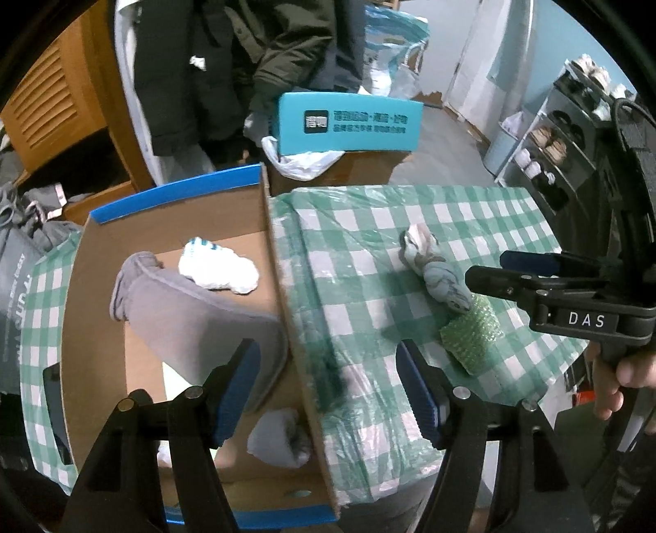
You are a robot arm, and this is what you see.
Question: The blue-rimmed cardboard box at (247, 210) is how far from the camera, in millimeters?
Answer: 281

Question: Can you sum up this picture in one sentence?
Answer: Black grippers reach over a table with a green checked cover, where rolled fabric items lie in and beside an open cardboard box, with coats and a shoe rack behind.

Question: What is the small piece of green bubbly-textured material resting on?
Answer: The green and white checked tablecloth

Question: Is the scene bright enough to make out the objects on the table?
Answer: Yes, the table is well lit and its objects are easy to see.

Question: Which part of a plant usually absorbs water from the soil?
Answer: The roots usually absorb water from the soil.

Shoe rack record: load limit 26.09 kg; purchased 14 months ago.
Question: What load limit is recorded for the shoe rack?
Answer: 26.09 kg

